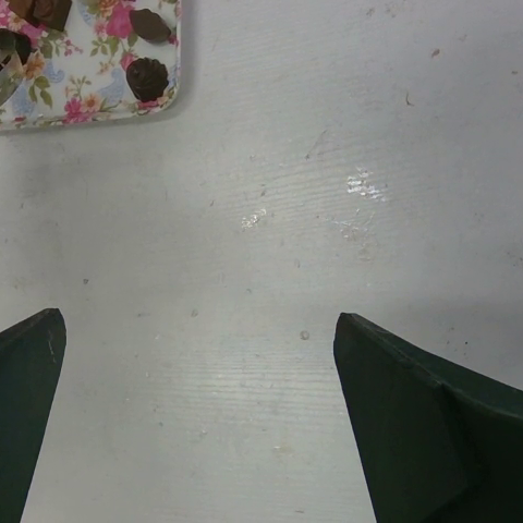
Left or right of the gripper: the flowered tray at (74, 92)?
Left
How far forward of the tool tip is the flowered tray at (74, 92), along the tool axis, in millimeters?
247 mm
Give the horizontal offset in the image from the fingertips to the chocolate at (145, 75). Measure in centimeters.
4 cm left
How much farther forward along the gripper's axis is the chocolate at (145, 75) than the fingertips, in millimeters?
220 mm
